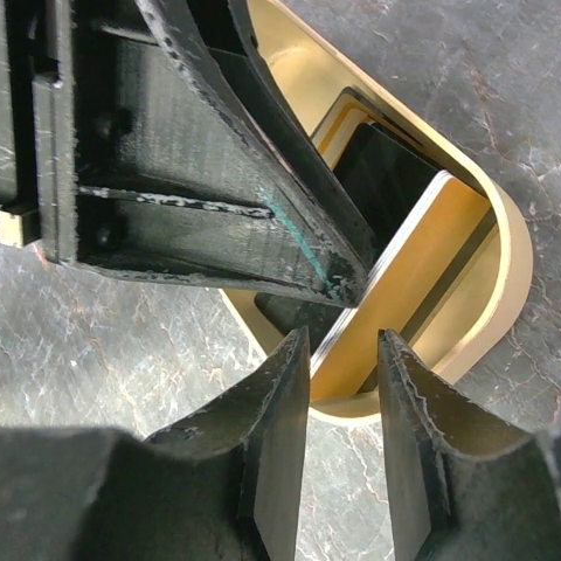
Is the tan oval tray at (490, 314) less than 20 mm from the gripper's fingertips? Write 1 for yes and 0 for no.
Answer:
0
